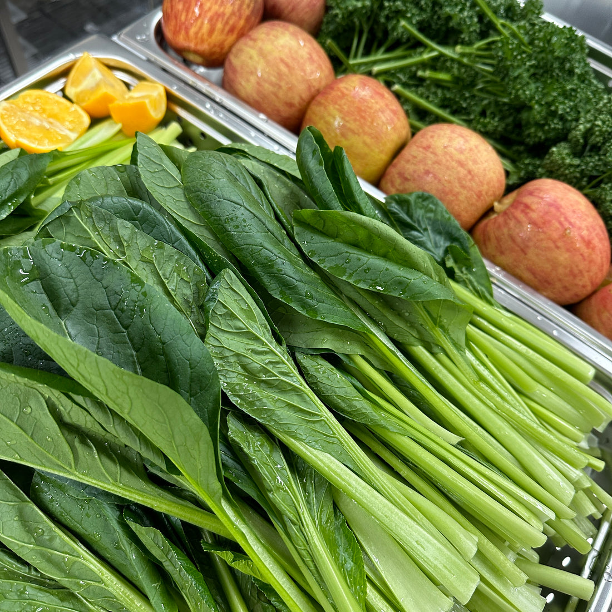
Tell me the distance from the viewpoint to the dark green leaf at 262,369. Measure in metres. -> 0.400 m
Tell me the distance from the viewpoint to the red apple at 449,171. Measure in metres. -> 0.561 m
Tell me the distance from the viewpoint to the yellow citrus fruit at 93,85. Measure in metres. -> 0.588 m
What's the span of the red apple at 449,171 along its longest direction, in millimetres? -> 85 mm
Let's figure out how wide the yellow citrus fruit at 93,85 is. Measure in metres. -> 0.048 m
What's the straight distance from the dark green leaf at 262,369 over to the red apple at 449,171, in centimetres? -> 24.8 cm
